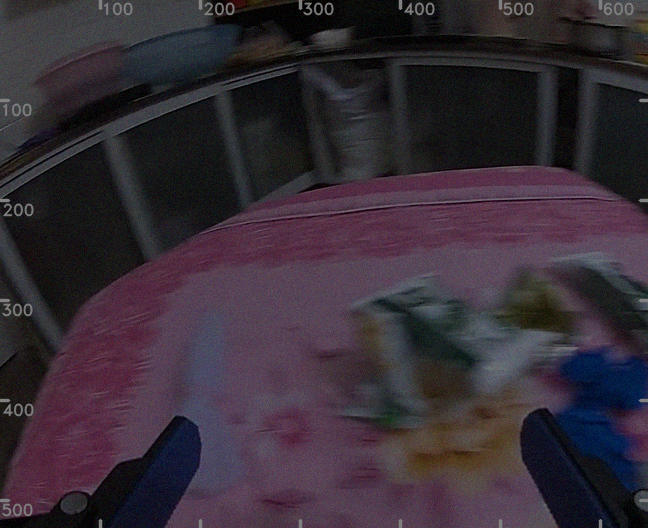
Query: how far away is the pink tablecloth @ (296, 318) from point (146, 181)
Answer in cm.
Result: 108.3 cm
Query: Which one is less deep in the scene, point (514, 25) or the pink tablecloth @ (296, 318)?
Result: the pink tablecloth @ (296, 318)
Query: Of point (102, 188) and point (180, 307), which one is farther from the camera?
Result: point (102, 188)
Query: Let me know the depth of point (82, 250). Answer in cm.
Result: 112.2 cm
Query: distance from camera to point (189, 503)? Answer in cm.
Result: 23.1 cm
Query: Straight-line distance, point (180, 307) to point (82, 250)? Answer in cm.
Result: 93.4 cm
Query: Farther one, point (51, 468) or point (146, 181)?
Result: point (146, 181)
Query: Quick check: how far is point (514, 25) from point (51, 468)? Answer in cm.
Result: 187.3 cm
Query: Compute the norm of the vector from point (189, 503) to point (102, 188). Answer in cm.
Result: 116.2 cm
